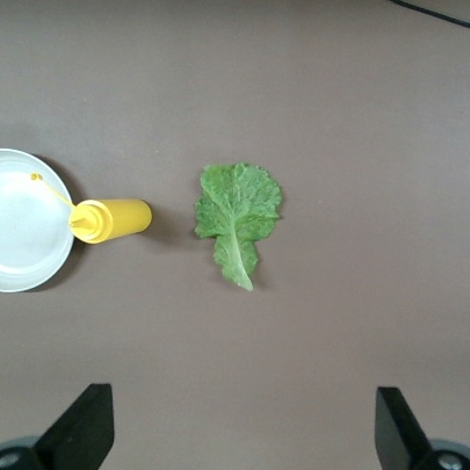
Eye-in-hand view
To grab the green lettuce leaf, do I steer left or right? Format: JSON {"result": "left"}
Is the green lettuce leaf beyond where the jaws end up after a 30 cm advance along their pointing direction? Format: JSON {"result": true}
